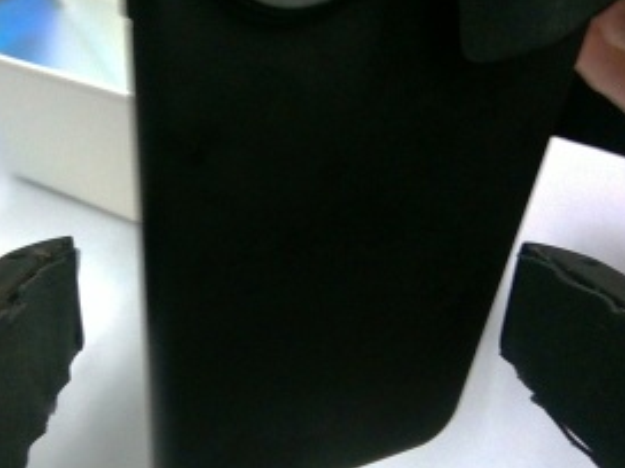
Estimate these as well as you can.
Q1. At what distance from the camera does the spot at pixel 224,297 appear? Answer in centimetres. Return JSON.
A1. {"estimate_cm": 8.6}

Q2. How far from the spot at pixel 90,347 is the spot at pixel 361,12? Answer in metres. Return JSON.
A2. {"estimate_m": 0.219}

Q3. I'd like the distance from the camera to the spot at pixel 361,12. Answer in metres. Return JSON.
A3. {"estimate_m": 0.071}

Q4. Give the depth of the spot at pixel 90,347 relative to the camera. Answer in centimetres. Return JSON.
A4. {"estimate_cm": 23.4}

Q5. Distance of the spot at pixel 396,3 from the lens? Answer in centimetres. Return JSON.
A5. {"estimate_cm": 7.1}

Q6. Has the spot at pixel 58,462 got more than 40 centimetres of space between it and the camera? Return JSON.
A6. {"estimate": false}

